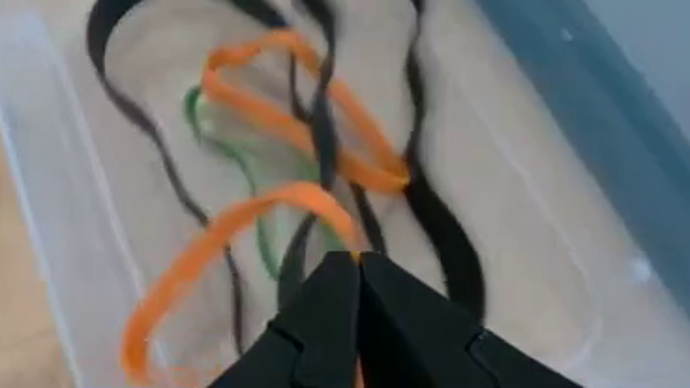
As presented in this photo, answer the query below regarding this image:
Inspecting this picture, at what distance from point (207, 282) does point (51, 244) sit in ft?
0.161

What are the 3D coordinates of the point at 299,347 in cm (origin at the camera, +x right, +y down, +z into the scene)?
(-0.5, 1.7, 6.9)

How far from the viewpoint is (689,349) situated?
17.1cm

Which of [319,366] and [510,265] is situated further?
[510,265]

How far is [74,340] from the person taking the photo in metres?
0.164

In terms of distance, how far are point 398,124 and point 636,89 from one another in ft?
0.254

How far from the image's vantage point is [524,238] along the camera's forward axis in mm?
178

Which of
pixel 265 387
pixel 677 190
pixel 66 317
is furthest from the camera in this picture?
pixel 677 190

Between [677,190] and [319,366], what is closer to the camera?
[319,366]

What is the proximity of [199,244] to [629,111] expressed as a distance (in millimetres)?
139

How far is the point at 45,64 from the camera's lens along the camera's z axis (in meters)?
0.200

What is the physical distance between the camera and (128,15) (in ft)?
0.680

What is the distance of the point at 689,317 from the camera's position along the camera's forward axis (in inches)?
6.85

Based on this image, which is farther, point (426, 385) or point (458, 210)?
point (458, 210)

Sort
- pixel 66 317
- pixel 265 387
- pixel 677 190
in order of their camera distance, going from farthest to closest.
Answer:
pixel 677 190, pixel 66 317, pixel 265 387

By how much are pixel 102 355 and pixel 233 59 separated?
0.329 feet

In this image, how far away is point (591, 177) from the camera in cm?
18.6

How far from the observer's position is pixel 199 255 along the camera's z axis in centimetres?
17.5

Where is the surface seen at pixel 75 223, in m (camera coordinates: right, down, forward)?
(-0.081, 0.009, 0.178)

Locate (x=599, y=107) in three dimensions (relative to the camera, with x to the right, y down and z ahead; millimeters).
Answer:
(79, -27, 196)

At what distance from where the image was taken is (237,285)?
172 mm

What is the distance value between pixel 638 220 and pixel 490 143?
0.047 metres

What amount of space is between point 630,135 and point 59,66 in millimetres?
188
